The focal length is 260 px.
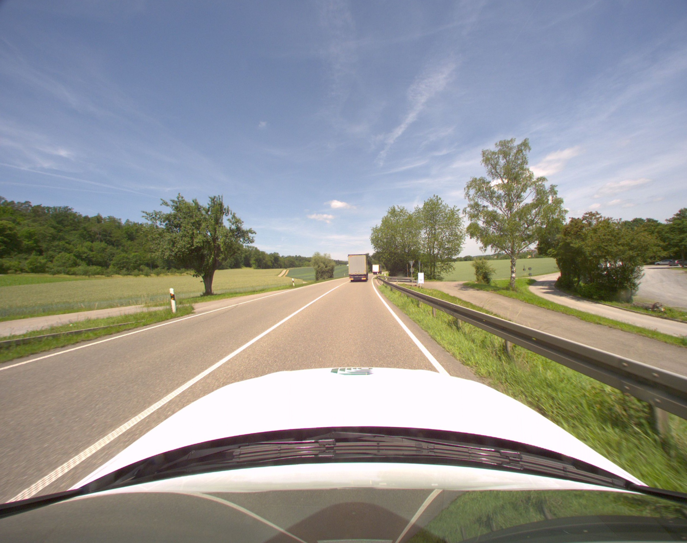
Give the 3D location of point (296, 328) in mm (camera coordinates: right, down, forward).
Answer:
(-1390, 1580, 6975)

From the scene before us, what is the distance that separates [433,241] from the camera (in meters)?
44.8

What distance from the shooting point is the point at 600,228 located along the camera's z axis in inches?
1094

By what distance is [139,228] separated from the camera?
26.8 meters

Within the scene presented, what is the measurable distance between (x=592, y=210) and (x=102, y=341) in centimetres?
4157

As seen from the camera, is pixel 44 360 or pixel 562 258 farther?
pixel 562 258

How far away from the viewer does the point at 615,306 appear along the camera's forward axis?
894 inches

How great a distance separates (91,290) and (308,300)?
207 feet

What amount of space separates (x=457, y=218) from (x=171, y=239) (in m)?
42.6

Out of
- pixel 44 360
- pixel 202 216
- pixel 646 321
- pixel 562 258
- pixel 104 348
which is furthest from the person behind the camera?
pixel 562 258

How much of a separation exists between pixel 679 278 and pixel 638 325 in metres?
43.1

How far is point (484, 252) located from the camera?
27.1m

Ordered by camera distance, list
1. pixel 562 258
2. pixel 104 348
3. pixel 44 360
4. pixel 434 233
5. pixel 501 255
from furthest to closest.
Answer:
pixel 434 233
pixel 562 258
pixel 501 255
pixel 104 348
pixel 44 360

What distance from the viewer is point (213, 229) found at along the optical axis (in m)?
27.8

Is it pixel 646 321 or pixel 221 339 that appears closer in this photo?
pixel 221 339

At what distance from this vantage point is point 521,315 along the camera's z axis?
1700cm

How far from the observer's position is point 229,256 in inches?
1051

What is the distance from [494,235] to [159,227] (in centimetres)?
3433

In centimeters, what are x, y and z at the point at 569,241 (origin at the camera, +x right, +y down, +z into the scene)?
(2595, -328, 3010)

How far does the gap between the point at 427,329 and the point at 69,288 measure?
81.8 meters

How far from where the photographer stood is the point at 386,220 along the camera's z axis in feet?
157

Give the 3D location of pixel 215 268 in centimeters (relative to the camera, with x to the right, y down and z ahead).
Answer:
(-1540, -14, 2970)

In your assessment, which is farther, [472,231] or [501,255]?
[501,255]
